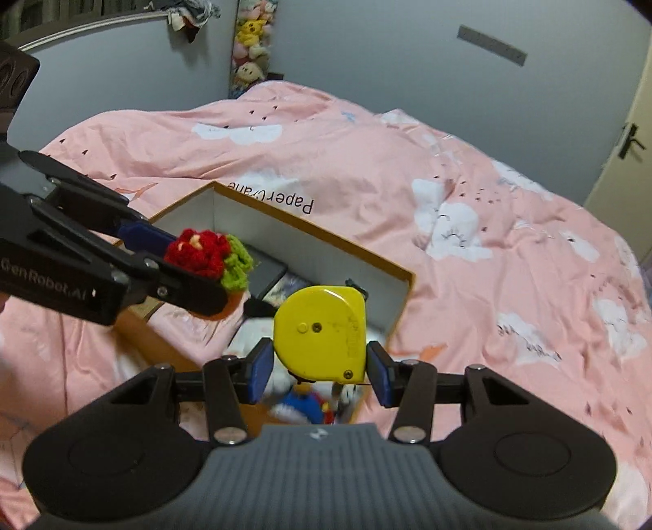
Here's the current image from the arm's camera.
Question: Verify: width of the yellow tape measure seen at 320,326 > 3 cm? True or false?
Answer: True

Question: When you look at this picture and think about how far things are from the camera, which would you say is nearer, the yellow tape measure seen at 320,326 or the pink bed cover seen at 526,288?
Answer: The yellow tape measure

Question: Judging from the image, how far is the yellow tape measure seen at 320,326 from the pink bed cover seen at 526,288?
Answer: About 50.3 cm

